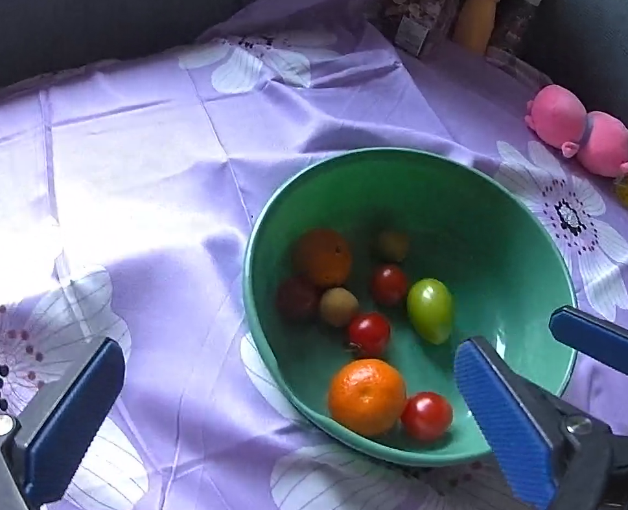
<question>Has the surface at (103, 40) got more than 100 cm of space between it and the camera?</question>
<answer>No.</answer>
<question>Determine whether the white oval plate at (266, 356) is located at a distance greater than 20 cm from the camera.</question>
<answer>No white oval plate visible.</answer>
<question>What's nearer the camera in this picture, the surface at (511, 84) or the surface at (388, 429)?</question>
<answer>surface at (388, 429)</answer>
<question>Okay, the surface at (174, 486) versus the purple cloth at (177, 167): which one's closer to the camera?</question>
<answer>surface at (174, 486)</answer>
